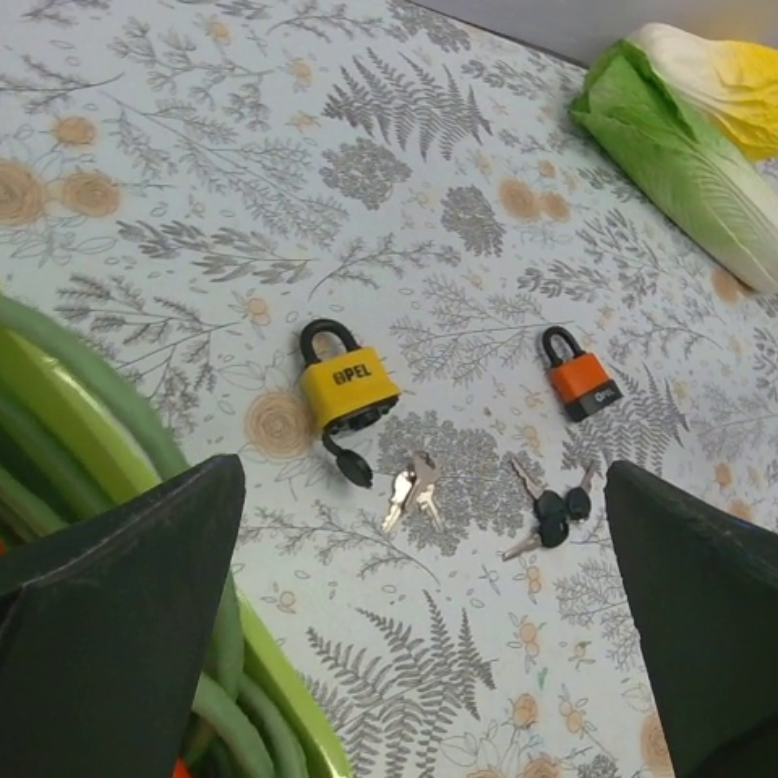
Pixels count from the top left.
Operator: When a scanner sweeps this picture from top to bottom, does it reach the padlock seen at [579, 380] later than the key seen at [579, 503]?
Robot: No.
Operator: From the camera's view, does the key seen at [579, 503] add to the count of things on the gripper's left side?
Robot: No.
